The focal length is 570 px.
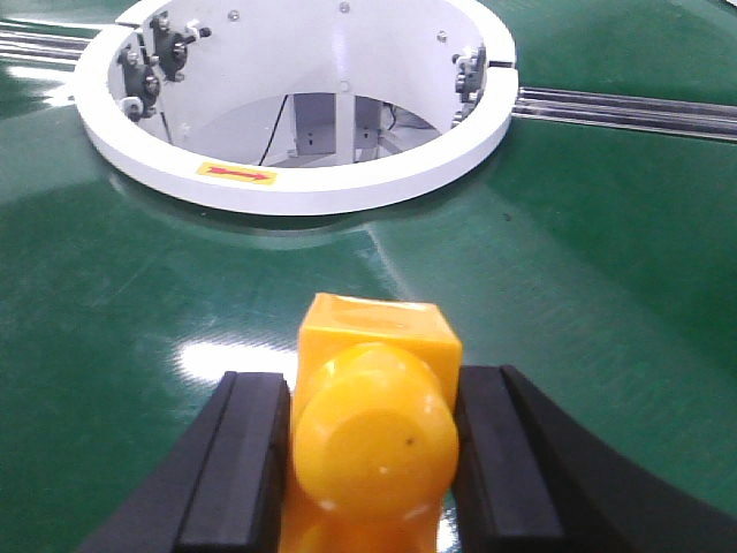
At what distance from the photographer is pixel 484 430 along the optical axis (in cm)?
9.7

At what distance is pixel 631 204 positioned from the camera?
635mm

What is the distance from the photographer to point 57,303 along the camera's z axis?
506 mm

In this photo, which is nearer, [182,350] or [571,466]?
[571,466]

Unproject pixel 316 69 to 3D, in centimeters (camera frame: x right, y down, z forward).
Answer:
(-10.0, -37.0, 111.8)

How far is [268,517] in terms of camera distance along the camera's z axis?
87 mm

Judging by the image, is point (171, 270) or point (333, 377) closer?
point (333, 377)

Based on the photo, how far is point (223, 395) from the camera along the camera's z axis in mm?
107

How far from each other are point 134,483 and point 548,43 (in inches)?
33.63

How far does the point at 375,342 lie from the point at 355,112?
1130 mm

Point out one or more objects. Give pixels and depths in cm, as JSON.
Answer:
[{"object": "yellow block", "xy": [375, 444], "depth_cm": 9.4}]

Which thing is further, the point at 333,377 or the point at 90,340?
the point at 90,340

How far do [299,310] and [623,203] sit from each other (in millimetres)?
383

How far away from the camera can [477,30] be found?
85.9 centimetres

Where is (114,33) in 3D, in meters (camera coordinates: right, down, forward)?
(-0.350, -0.312, 0.797)

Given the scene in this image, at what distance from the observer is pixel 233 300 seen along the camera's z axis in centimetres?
51.6

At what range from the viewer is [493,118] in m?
0.68

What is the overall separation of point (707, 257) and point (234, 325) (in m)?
0.47
